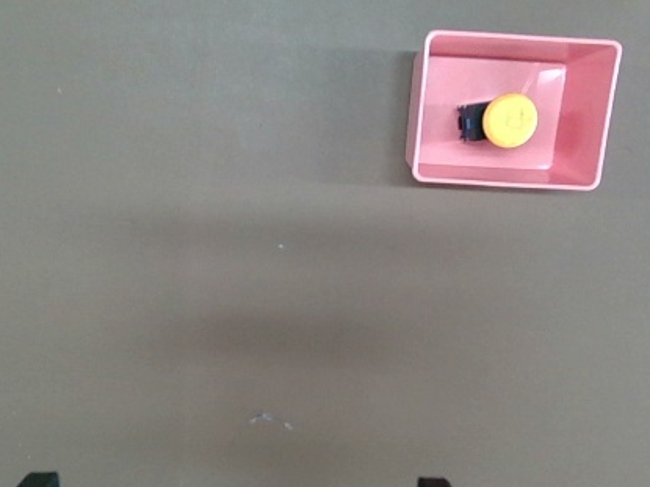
[INFO] width across the yellow button at pixel column 508, row 119 (millimetres): 39
[INFO] range the pink bin at pixel column 567, row 74 to the yellow button at pixel column 508, row 119 (millimetres): 116
[INFO] viewer distance to the yellow button at pixel column 508, row 119 (millimetres): 438
[INFO] the pink bin at pixel column 567, row 74 distance to camera (millimetres): 506
